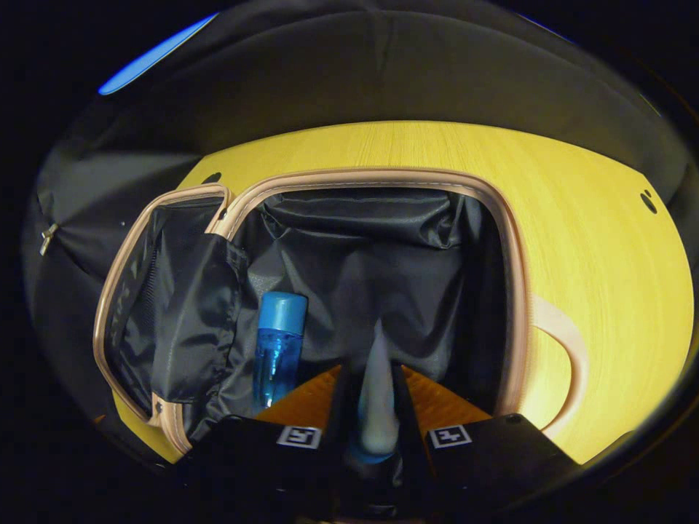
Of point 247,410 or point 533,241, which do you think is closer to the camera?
point 247,410

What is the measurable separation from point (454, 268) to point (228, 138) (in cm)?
47.4

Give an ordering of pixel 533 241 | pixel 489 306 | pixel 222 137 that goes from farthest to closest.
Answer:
pixel 222 137 > pixel 533 241 > pixel 489 306

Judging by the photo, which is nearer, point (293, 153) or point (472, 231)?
point (472, 231)

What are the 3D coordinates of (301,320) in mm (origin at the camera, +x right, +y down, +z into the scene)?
(-39, 52, 177)

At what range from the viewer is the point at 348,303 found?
0.629ft

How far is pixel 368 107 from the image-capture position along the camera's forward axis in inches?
11.64

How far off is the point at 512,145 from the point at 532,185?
112 millimetres

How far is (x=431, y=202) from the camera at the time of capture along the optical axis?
0.164m

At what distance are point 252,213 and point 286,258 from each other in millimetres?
60

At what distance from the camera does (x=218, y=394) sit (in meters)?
0.161

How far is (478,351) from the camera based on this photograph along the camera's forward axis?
12.2cm

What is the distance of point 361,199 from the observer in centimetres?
18.0

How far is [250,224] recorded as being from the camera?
0.669 feet

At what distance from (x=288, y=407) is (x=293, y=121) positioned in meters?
0.440

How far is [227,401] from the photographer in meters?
0.158

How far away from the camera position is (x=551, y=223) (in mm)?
193

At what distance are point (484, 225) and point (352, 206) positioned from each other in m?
0.104

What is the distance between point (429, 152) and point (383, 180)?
18.0 centimetres

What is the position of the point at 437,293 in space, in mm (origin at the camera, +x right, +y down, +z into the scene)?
(70, 29, 175)

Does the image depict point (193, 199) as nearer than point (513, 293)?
No

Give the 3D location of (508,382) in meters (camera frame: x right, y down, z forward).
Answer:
(0.081, 0.070, 0.083)

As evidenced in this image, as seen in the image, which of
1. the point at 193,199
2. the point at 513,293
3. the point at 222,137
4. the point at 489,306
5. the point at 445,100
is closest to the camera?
the point at 513,293
